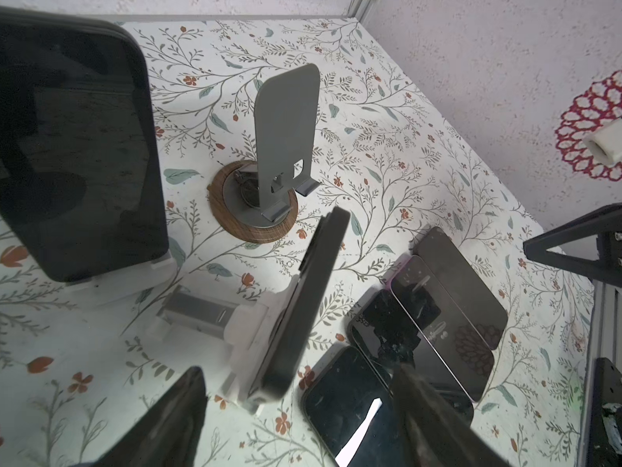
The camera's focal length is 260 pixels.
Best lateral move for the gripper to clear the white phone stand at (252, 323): right.
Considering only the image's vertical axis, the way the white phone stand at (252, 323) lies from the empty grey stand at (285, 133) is down.
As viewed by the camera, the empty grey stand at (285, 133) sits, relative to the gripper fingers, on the left.
